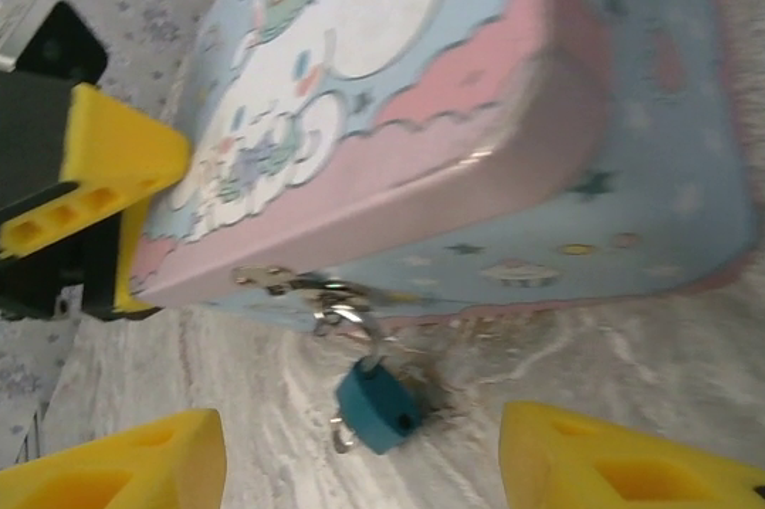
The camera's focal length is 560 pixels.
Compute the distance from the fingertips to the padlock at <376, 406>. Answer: Approximately 2.4 inches.
